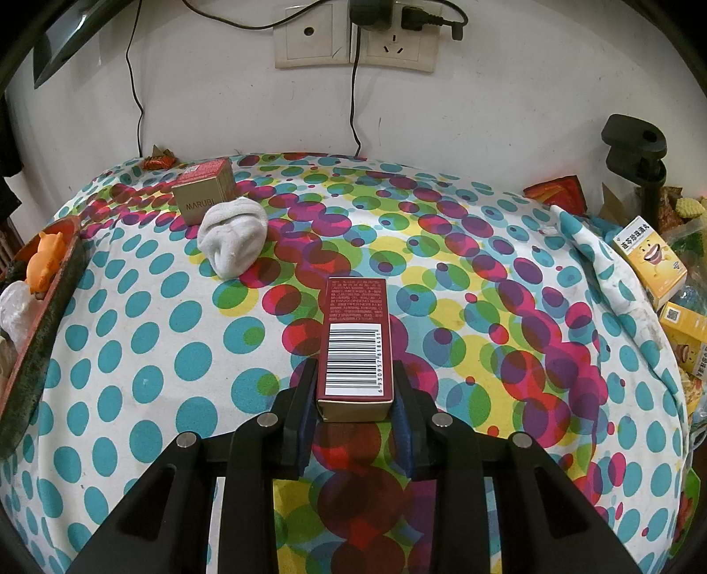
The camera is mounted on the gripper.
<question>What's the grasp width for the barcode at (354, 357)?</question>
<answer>21 mm.</answer>
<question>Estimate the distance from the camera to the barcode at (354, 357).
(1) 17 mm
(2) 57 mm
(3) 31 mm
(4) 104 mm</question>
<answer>4</answer>
